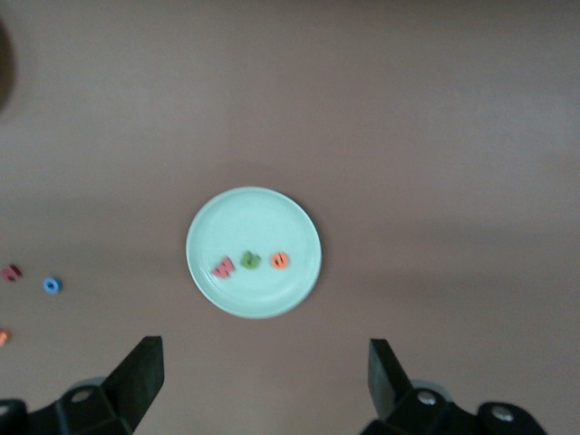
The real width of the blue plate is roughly 20.1 cm.
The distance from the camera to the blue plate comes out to 52.7 cm.
